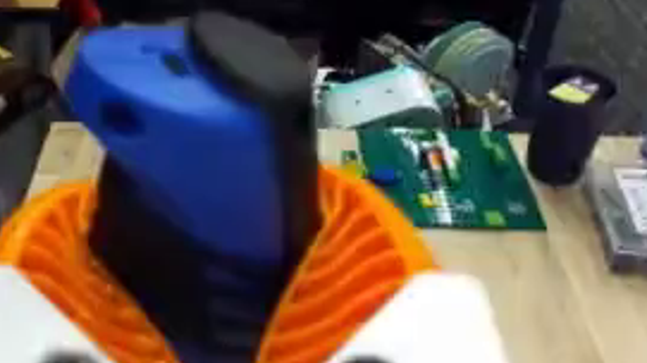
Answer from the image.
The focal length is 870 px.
### Camera distance of the point at 263,13?
10 feet

### The point at 638,46 is how far from the point at 576,113?
8 feet

### Find the distance between the point at 263,13 and the point at 504,328.
8 feet

### Now find how far the point at 621,108 is from the point at 547,177.
7 feet

### Say the depth of the point at 547,177.
3 feet

### Quick one: depth of the point at 521,96?
9 feet

### What's farther from the viewpoint: the point at 576,113 or the point at 504,328?
the point at 576,113

